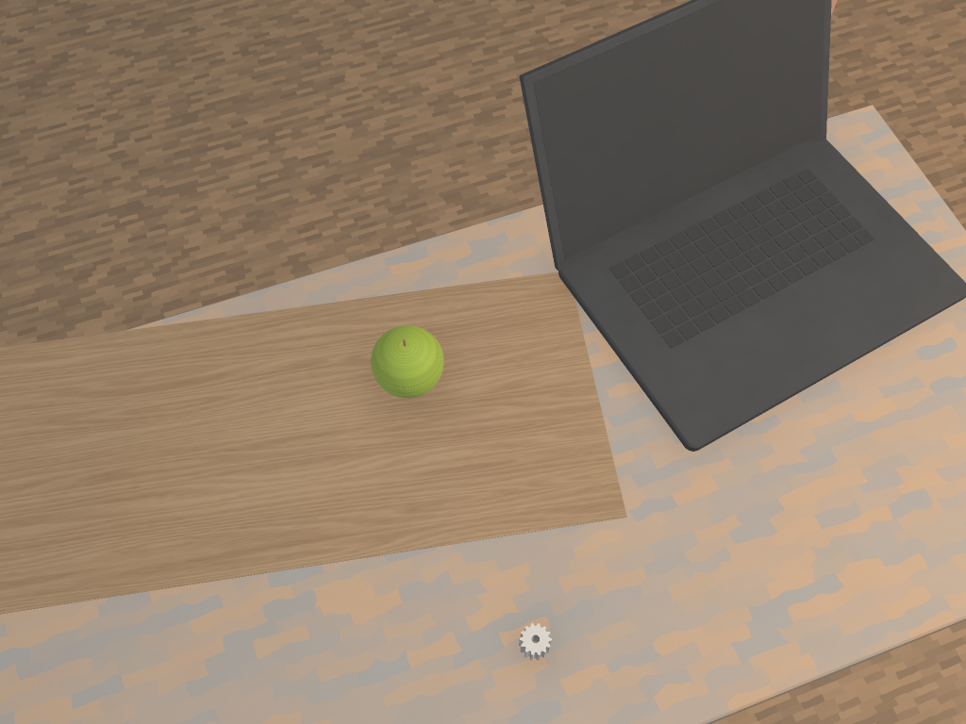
If you measured from the camera, how much farther would the laptop near column 721, row 211 be than the gear near column 537, row 636?
Answer: 21.8 centimeters
Is the spot at column 958, row 106 further away from the camera than the spot at column 693, row 264? Yes or no?
Answer: yes
please estimate depth for the spot at column 760, row 158
Answer: 107.4 centimeters
Which has more distance from the camera: the spot at column 616, row 205 or the spot at column 533, row 192?
Answer: the spot at column 533, row 192
Would you say the spot at column 585, row 619 lies more than 60 centimeters from where the camera is? Yes or no?
Answer: yes
